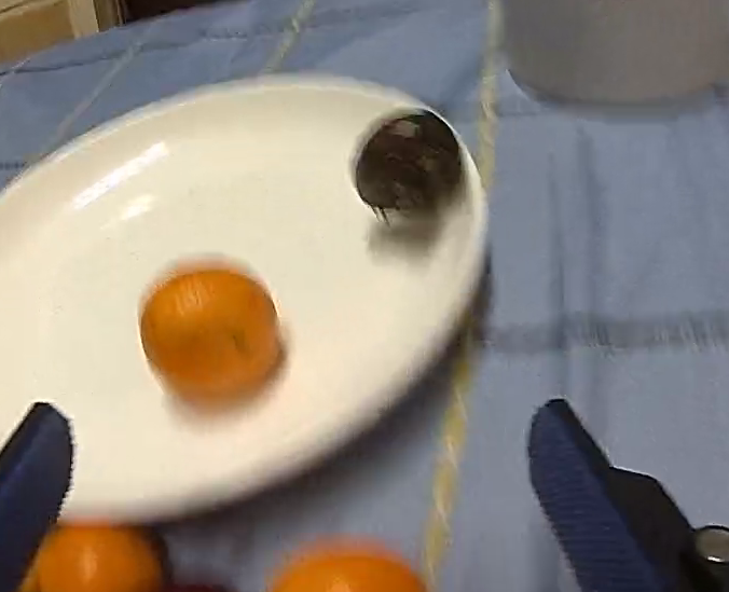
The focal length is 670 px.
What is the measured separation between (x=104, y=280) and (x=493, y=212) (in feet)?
0.608

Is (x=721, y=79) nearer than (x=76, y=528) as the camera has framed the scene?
No

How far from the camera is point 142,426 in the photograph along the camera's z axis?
9.11 inches

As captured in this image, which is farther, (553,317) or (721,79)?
(721,79)

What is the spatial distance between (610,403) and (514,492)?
45mm

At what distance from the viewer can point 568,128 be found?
1.076ft

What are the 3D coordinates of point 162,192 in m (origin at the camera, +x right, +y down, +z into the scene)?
(-0.109, -0.055, 0.346)

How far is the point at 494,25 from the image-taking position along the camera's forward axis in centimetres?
42.9

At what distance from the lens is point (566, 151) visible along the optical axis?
31.3cm

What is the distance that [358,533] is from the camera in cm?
19.7

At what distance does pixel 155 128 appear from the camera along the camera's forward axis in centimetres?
35.7

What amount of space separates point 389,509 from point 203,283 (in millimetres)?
95

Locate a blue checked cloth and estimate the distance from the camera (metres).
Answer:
[676,304], 0.233 metres

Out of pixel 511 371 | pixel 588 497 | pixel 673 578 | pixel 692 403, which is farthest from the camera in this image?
pixel 511 371

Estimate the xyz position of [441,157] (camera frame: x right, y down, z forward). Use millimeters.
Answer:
(31, -55, 261)

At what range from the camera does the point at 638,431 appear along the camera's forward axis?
200mm

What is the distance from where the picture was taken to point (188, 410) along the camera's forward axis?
0.234 m

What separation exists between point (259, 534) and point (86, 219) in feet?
0.698

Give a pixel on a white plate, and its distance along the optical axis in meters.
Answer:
[39,296], 0.301 meters
